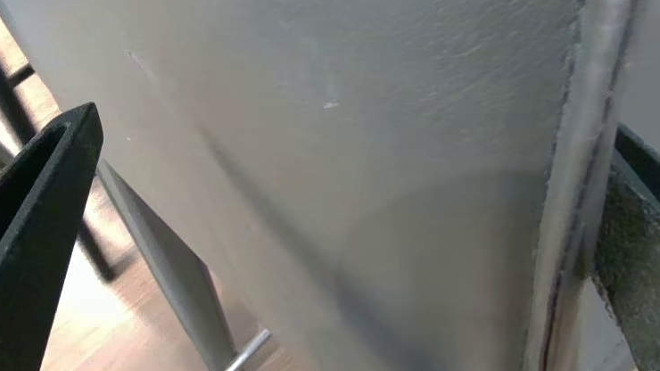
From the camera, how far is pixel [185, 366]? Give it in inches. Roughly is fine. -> approx. 34 in
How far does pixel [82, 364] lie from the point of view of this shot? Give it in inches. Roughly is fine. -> approx. 36 in
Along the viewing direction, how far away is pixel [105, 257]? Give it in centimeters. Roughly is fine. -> approx. 101 cm
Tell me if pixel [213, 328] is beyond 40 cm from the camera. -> yes
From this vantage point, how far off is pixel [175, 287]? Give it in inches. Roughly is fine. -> approx. 22 in
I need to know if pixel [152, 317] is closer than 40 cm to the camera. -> no
